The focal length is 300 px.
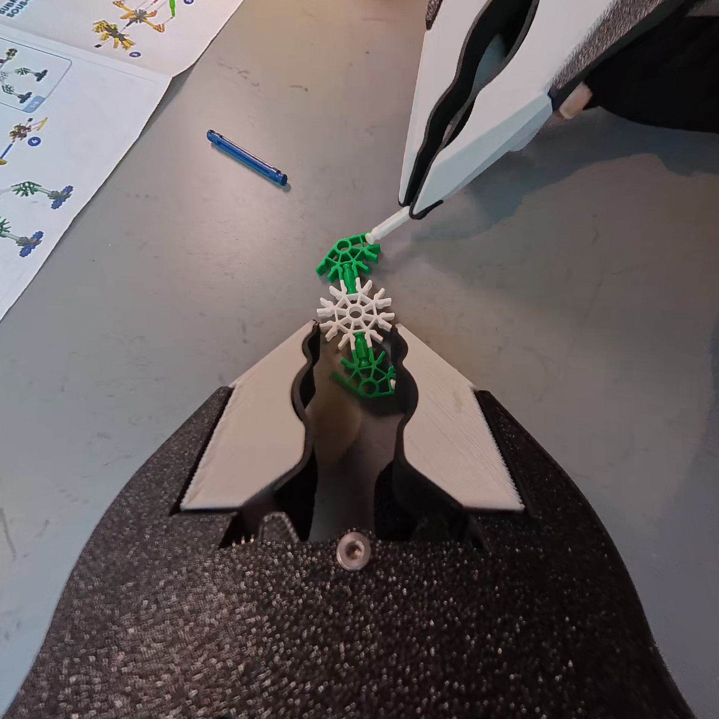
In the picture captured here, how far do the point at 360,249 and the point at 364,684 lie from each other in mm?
155

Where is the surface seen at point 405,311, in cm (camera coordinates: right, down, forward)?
(2.4, -2.6, 15.9)

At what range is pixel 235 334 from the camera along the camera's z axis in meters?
0.152

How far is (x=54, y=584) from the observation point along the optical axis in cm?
12.2

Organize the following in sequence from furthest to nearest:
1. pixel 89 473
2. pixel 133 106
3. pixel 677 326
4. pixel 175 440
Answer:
pixel 133 106, pixel 677 326, pixel 89 473, pixel 175 440

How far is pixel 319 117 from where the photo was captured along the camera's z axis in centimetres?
19.0

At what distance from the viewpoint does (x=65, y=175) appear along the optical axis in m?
0.171

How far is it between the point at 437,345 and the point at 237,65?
225mm

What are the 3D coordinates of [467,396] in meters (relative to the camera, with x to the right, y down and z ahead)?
(0.033, 0.011, 0.093)

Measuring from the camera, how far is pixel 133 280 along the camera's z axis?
0.515 feet

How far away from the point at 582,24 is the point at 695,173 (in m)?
0.166

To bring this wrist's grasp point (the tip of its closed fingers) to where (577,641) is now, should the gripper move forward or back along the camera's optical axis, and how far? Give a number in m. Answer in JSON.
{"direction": "back", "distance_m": 0.110}

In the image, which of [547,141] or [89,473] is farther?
[547,141]

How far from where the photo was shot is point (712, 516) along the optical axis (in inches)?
5.45

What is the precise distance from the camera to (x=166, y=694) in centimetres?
3.8

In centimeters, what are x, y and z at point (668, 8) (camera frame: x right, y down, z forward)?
(9.2, -10.5, 9.0)

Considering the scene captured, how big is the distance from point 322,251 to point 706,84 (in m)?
0.255

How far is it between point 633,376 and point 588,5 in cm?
15.1

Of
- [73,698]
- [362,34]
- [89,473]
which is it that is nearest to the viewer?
[73,698]

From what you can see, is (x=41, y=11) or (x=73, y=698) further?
(x=41, y=11)

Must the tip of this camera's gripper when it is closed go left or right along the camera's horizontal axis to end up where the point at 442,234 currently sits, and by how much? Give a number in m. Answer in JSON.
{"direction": "right", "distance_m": 0.048}

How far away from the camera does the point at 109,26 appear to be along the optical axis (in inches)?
7.92

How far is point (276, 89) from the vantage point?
0.637 feet

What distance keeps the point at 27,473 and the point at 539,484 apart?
197mm

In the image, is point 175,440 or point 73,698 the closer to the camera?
point 73,698

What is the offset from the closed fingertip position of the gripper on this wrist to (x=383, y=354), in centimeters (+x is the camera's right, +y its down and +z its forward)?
(1.2, 1.2, -0.9)

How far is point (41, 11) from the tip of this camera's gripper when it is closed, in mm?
306
